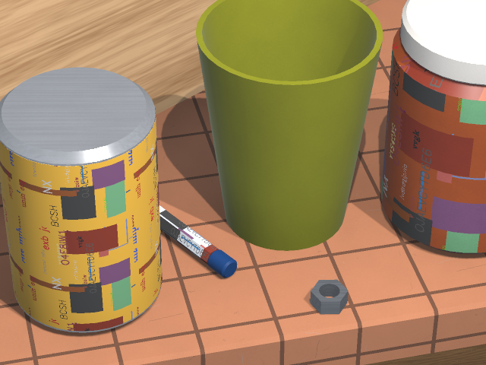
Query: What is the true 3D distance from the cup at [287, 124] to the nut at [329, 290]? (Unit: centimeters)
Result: 9 cm.
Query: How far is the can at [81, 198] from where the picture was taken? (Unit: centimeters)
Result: 68 cm.
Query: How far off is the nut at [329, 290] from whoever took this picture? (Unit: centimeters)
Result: 76 cm.
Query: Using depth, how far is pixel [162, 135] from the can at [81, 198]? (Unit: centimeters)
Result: 19 cm.
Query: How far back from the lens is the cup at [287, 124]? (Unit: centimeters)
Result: 72 cm.
